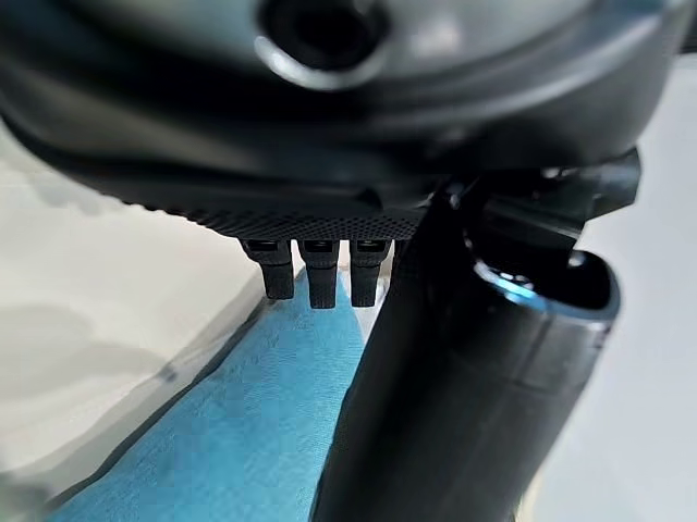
Guess how far the spot at pixel <443, 355> is from the lens. Somewhere near 0.064 m.
what depth is the spot at pixel <83, 141> at 0.061 m.
I need the actual distance from the spot at pixel <602, 210> to the spot at pixel <412, 451>, not the on-screen one. Best guess: 0.063 m.
How far does the camera sit from the spot at pixel <10, 110>? The camera is 0.058 m from the spot at pixel <10, 110>.
From where this photo was taken, how far away is the spot at pixel <602, 210>? I'd say 0.065 m.
Please verify whether the lens is less than 0.1 m from the spot at pixel <412, 451>. Yes
